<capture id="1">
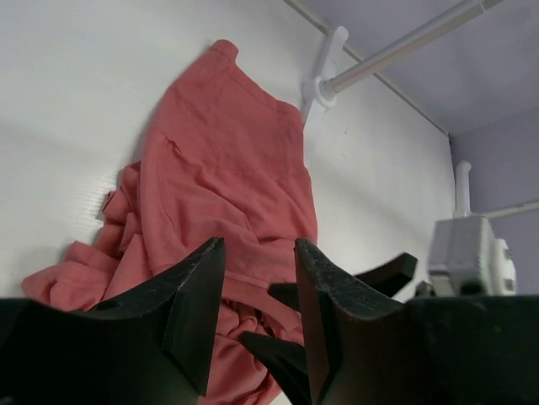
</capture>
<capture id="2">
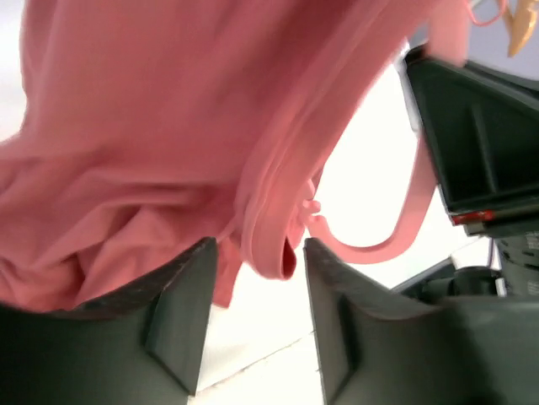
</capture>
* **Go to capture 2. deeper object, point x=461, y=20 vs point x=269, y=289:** Point x=269, y=289
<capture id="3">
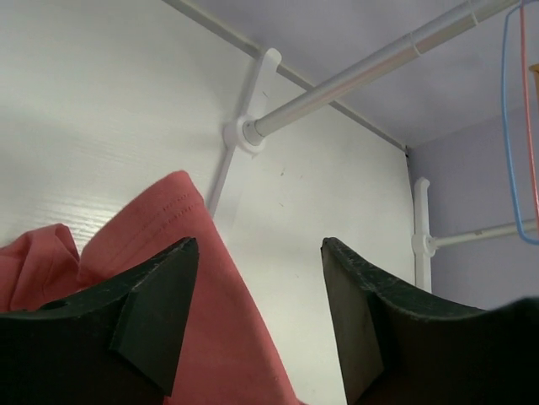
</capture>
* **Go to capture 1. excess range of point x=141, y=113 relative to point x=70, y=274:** 10.1 cm
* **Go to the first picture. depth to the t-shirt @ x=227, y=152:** 39.2 cm
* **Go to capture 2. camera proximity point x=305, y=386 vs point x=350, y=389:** Point x=350, y=389
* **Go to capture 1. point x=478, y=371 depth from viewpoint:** 2.9 cm
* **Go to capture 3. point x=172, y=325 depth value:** 11.0 cm
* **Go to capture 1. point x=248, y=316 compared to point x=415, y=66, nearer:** Point x=248, y=316
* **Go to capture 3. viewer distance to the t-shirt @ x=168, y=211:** 16.4 cm
